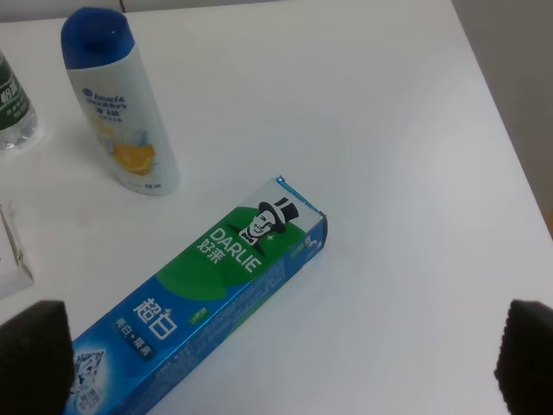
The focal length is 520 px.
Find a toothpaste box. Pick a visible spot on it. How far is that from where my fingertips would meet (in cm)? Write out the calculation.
Where the fingertips would meet: pixel (289, 339), depth: about 12.0 cm
Toothpaste box: pixel (207, 294), depth: about 36.8 cm
Ahead = object depth - fingertip depth = 36.8 - 12.0 = 24.8 cm
Right of the fingertips: about -5.2 cm
Down from the fingertips: about 3.0 cm
Distance = sqrt(ahead^2 + right^2 + down^2) = sqrt(24.8^2 + (-5.2)^2 + 3.0^2) = 25.5 cm
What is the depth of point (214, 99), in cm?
54.7
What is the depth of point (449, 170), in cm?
48.2
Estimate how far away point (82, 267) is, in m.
0.434
